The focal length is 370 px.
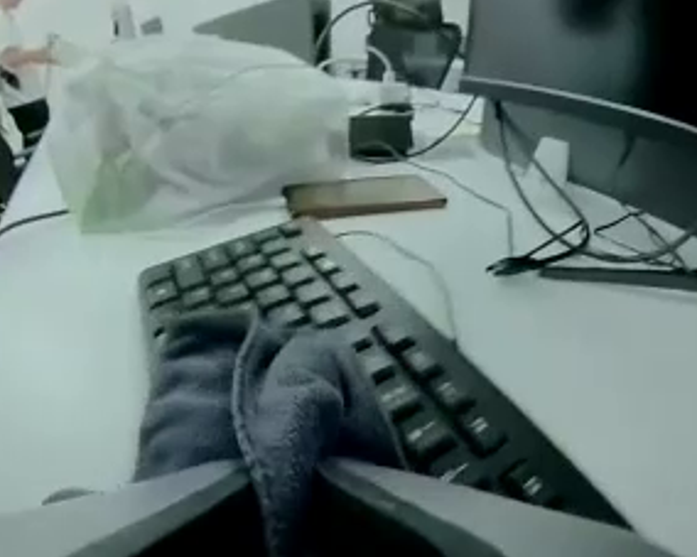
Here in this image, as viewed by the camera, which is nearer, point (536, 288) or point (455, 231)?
point (536, 288)

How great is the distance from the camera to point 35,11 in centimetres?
239.9

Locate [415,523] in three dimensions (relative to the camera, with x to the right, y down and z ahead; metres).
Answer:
(0.015, 0.051, 0.069)

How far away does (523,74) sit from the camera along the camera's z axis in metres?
0.270

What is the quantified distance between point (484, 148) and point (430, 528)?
468 mm

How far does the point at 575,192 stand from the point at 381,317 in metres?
0.324

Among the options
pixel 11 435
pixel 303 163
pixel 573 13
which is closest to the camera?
pixel 11 435

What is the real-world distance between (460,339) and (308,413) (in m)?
0.124

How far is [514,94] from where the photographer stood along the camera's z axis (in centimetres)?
28.2

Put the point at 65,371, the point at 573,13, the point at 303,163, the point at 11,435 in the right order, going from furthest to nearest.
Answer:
the point at 303,163 > the point at 573,13 > the point at 65,371 > the point at 11,435

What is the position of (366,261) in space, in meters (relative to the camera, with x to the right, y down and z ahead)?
(0.013, -0.012, 0.266)

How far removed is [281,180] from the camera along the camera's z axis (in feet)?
1.158

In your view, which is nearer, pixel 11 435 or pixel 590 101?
pixel 11 435

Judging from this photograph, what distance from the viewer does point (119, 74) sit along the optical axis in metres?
0.275

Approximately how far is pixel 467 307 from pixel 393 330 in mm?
77

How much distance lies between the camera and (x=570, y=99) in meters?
0.249

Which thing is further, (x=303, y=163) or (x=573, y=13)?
(x=303, y=163)

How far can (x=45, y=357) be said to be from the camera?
0.174m

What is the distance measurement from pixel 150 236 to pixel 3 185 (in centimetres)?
47.3

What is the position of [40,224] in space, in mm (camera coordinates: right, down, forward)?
(-332, -60, 320)

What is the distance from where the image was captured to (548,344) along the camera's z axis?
200 mm

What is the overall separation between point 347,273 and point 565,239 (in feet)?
0.688

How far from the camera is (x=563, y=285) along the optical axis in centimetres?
24.5
